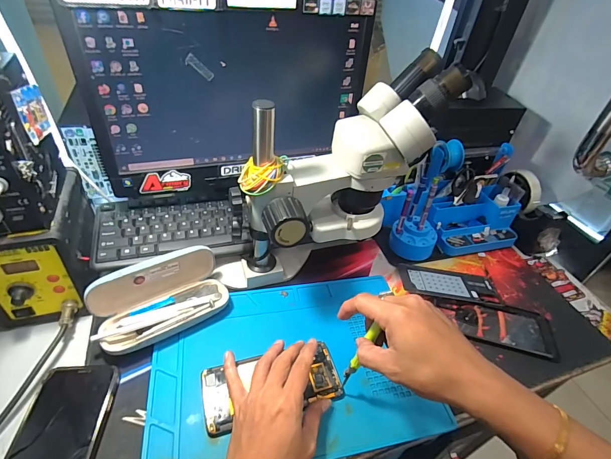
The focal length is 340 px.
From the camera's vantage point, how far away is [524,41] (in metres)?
0.662

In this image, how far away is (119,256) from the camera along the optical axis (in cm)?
47.1

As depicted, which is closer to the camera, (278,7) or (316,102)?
(278,7)

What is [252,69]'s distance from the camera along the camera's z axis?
45.7 centimetres

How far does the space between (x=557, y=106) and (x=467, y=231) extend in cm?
28.9

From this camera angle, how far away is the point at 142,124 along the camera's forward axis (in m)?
0.452

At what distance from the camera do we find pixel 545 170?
0.674 metres

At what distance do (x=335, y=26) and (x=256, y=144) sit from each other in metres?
0.207

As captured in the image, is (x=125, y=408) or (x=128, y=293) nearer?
(x=125, y=408)

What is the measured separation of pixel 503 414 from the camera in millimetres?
262

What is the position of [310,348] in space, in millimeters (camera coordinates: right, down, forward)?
(5, 135, 389)

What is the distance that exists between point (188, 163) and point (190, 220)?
8.8 centimetres

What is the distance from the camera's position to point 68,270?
0.412m

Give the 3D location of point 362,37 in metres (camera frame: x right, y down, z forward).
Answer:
(0.079, -0.264, 0.473)

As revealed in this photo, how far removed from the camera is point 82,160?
67.6cm

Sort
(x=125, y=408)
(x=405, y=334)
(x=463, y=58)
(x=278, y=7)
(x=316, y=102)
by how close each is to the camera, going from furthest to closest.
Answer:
(x=463, y=58) > (x=316, y=102) > (x=278, y=7) > (x=125, y=408) > (x=405, y=334)

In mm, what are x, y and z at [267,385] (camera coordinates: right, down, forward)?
(-39, 162, 358)

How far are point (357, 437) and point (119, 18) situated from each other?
20.94 inches

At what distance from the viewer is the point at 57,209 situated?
408 millimetres

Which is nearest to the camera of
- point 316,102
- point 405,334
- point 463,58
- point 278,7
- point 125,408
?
point 405,334

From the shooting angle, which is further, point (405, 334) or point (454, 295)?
point (454, 295)

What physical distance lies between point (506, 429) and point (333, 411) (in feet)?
0.624

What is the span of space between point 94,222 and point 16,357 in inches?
7.58
